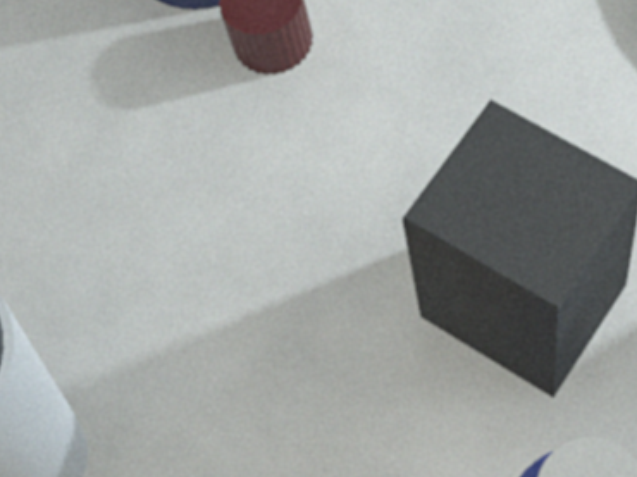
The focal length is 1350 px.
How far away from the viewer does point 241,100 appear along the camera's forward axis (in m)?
0.586

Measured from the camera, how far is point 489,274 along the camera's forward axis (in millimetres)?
442

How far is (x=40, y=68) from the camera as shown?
60.7cm

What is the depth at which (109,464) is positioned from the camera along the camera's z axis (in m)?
0.526

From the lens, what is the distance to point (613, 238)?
44.9cm
